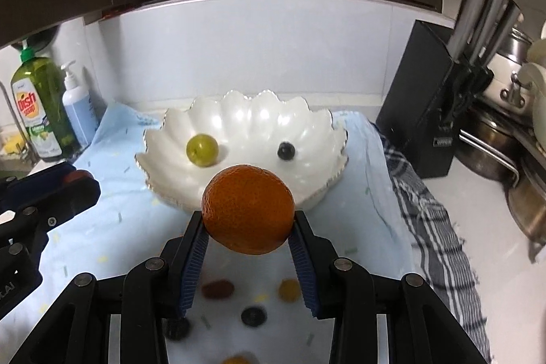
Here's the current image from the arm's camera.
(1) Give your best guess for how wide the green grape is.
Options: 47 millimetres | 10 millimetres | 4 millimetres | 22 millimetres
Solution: 47 millimetres
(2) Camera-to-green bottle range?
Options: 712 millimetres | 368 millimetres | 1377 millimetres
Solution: 368 millimetres
